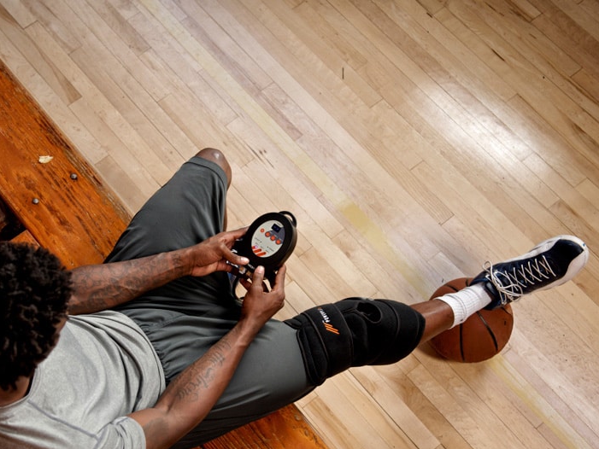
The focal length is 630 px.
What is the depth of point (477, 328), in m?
1.94
